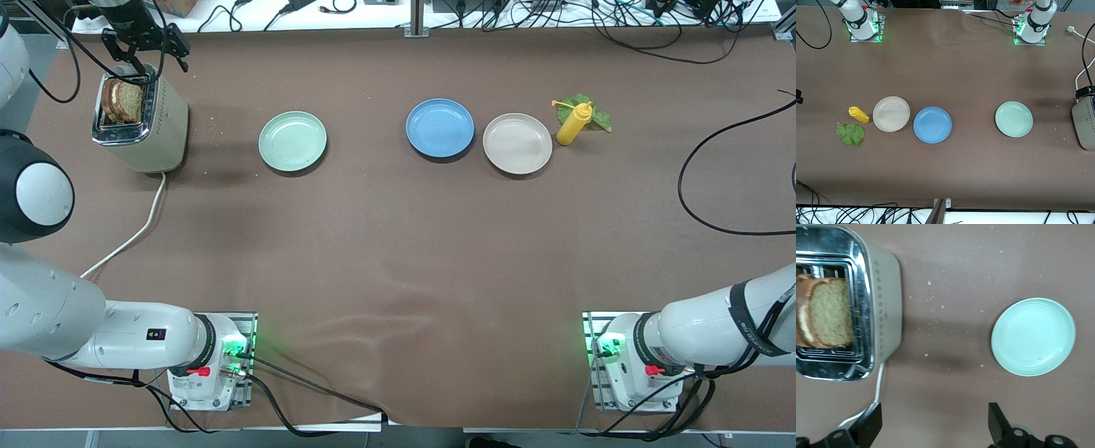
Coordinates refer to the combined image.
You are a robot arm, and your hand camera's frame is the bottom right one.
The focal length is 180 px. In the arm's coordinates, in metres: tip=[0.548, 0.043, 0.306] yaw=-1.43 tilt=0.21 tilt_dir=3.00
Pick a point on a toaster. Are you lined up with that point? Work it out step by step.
Toaster: pixel (885, 317)
Where the gripper would land: (949, 327)
Offset right in the picture ≈ -0.114 m
Offset up in the picture ≈ 0.050 m
Picture right, in the arm's axes = (cos(yaw), sin(yaw)) = (cos(-1.43), sin(-1.43)) = (0.140, -0.990)
Picture up, in the arm's axes = (-sin(yaw), cos(yaw)) = (0.990, 0.140)
Move = offset right × picture right + offset up × picture up = -0.114 × (0.140, -0.990) + 0.050 × (0.990, 0.140) = (0.034, 0.120) m
Goal = tip + move = (0.548, 0.043) + (0.034, 0.120) = (0.582, 0.163) m
Distance to move = √(0.034² + 0.120²) = 0.125 m
Lined up (within 0.02 m)? 0.125 ≥ 0.02, so no
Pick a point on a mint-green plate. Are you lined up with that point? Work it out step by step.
Mint-green plate: pixel (1033, 337)
Where the gripper would land: (949, 327)
Offset right in the picture ≈ 0.213 m
Offset up in the picture ≈ -0.027 m
Picture right, in the arm's axes = (cos(yaw), sin(yaw)) = (cos(-1.43), sin(-1.43)) = (0.140, -0.990)
Picture up, in the arm's axes = (-sin(yaw), cos(yaw)) = (0.990, 0.140)
Move = offset right × picture right + offset up × picture up = 0.213 × (0.140, -0.990) + (-0.027) × (0.990, 0.140) = (0.003, -0.215) m
Goal = tip + move = (0.548, 0.043) + (0.003, -0.215) = (0.551, -0.172) m
Distance to move = √(0.003² + (-0.215)²) = 0.215 m
Lined up (within 0.02 m)? 0.215 ≥ 0.02, so no
